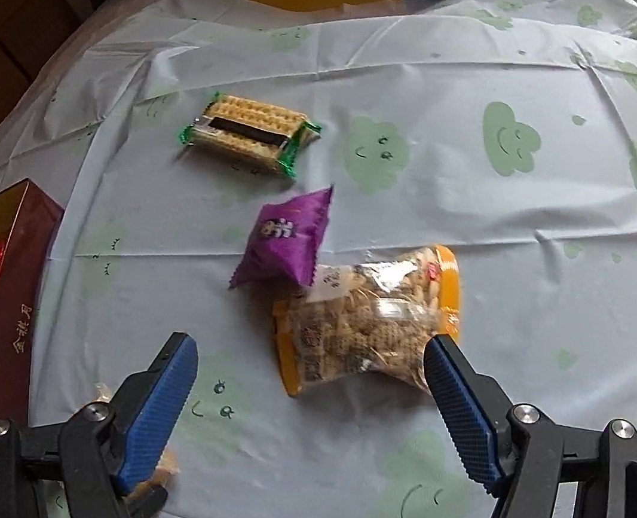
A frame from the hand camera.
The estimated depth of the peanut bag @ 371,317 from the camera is 168 mm.
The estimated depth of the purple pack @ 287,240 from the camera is 190 mm.
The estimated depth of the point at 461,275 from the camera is 194 mm.
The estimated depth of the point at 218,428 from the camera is 183 mm.
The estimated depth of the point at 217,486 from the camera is 168 mm.
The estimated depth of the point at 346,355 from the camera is 166 mm.
